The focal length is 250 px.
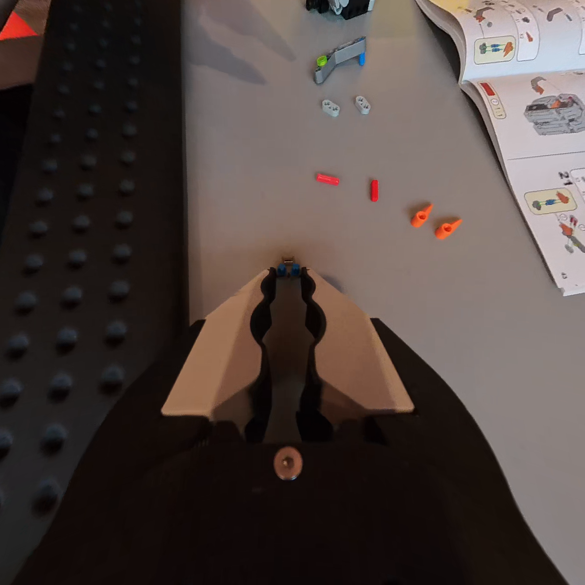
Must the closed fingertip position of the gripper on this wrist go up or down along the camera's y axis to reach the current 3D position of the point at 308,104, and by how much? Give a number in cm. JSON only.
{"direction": "up", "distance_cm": 13.7}

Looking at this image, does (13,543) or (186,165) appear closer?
(13,543)

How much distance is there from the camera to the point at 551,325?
15.1 centimetres

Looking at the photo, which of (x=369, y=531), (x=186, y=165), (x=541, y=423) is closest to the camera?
(x=369, y=531)

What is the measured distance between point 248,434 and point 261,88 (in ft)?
0.826

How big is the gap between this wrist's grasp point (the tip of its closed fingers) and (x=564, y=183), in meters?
0.211

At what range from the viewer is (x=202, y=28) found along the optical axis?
21.8 cm

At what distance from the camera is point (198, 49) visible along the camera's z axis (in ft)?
0.691

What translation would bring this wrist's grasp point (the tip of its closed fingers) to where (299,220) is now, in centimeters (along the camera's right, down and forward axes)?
(0.7, -3.6, 1.4)

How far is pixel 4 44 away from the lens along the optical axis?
333 mm

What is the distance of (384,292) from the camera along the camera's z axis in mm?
155

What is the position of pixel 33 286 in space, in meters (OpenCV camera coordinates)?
(-0.135, -0.003, 0.128)

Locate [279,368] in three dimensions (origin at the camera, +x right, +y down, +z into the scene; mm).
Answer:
(-8, 44, 140)

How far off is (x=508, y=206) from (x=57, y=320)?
0.287m

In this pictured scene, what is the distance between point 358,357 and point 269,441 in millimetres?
84

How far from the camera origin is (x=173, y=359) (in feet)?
0.258

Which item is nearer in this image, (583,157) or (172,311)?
(172,311)

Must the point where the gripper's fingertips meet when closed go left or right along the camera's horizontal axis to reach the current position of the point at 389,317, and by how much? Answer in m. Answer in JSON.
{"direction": "right", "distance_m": 0.061}

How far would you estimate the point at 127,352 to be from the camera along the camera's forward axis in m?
0.120

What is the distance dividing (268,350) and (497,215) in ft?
0.599

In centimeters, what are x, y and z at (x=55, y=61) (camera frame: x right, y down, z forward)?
(-16.8, -16.4, 17.4)

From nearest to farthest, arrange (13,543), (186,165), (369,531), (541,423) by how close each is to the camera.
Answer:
(369,531)
(13,543)
(541,423)
(186,165)

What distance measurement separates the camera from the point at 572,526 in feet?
0.403

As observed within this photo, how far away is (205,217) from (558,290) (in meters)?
0.235

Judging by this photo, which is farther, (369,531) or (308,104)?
(308,104)

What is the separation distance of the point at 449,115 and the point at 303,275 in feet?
0.629

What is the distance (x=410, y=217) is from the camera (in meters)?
0.170
